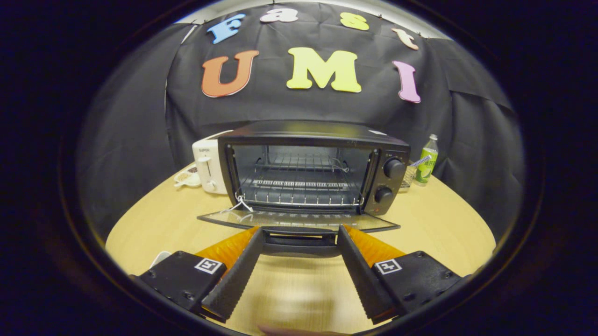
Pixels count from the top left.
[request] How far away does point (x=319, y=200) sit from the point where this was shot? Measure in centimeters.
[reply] approx. 30.4 cm
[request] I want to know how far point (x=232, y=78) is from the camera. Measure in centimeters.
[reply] approx. 53.3 cm
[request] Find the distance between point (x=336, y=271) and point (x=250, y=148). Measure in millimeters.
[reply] approx. 309 mm
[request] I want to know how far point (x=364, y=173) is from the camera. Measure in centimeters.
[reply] approx. 25.3 cm
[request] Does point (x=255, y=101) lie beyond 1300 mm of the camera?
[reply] no
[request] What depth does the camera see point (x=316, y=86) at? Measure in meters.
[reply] approx. 0.576 m
